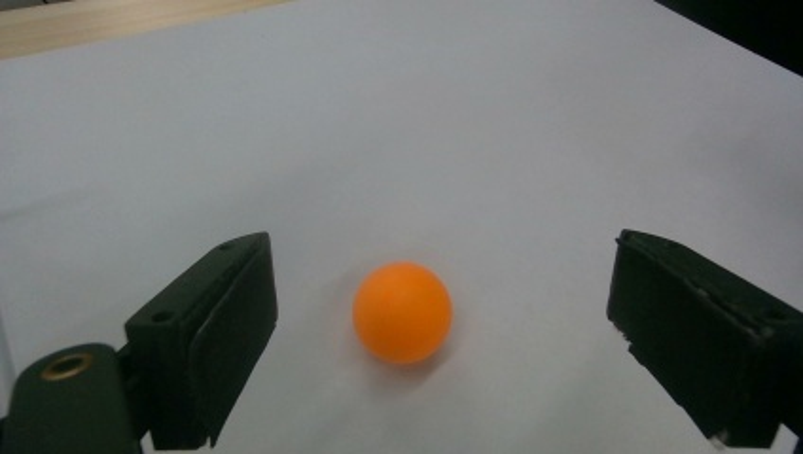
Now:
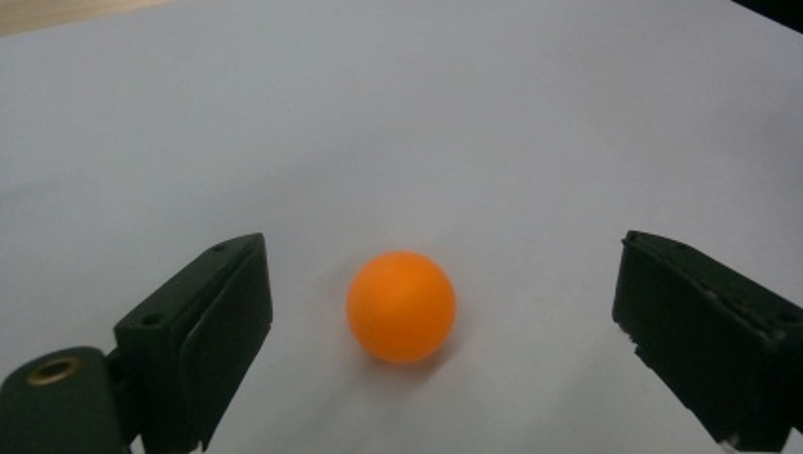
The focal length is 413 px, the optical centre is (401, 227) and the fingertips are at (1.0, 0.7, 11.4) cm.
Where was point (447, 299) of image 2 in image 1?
[444, 304]
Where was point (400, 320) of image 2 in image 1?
[401, 324]
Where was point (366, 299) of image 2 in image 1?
[370, 306]
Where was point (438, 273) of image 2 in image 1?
[435, 280]
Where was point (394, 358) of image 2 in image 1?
[395, 360]
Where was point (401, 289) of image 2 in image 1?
[401, 295]
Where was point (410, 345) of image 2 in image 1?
[410, 347]
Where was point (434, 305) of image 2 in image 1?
[432, 310]
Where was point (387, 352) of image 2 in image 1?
[389, 355]
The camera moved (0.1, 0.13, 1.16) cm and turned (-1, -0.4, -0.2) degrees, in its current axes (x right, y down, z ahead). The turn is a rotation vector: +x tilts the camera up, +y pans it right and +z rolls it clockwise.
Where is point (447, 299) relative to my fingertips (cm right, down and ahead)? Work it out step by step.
Match in image 1: (444, 304)
Lens distortion: small
With the camera's turn undone = (444, 304) rotated by (1, 0.4, 0.2) degrees = (447, 297)
Shift in y = 297 − 299 = -2 px, too small to triangulate
Depth by eye ≈ 14.3 cm
Right of the camera = (x − centre x) × depth ÷ focal length = (447 − 401) × 14.3 ÷ 413 = 1.6 cm
Down from the camera = (y − centre y) × depth ÷ focal length = (299 − 227) × 14.3 ÷ 413 = 2.5 cm
From the fingertips = (right, down, depth) − fingertips = (1.6, 2.5, 14.3) − (1.0, 0.7, 11.4) = (0.6, 1.8, 2.9) cm
Between the fingers? no
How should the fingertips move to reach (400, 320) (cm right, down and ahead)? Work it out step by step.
Match in image 1: (401, 324)
Lens distortion: small
With the camera's turn undone = (401, 324) rotated by (1, 0.4, 0.2) degrees = (404, 316)
Shift in x = 404 − 400 = 4 px, too small to triangulate
Depth by eye ≈ 13.6 cm
Right of the camera = (x − centre x) × depth ÷ focal length = (400 − 401) × 13.6 ÷ 413 = 0.0 cm
Down from the camera = (y − centre y) × depth ÷ focal length = (320 − 227) × 13.6 ÷ 413 = 3.1 cm
From the fingertips = (right, down, depth) − fingertips = (0.0, 3.1, 13.6) − (1.0, 0.7, 11.4) = (-1.0, 2.4, 2.2) cm
Between the fingers? no
